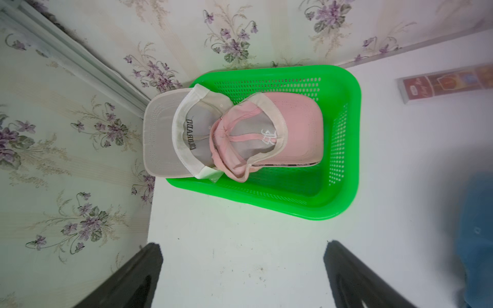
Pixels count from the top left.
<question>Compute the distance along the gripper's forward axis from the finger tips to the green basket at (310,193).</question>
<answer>21.5 cm</answer>
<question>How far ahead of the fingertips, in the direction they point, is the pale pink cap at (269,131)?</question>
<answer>32.2 cm</answer>
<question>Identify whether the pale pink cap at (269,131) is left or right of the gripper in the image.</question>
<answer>Right</answer>
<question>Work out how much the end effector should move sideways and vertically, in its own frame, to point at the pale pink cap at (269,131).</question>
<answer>Right by 6.2 cm, then down by 5.5 cm</answer>
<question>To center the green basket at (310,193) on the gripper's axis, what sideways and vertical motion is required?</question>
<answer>Right by 13.7 cm, then down by 14.0 cm</answer>
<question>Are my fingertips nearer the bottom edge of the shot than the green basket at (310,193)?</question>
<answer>Yes</answer>
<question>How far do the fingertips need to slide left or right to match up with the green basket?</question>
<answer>Right by 13.7 cm</answer>
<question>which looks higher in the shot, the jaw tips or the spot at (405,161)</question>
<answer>The spot at (405,161)</answer>
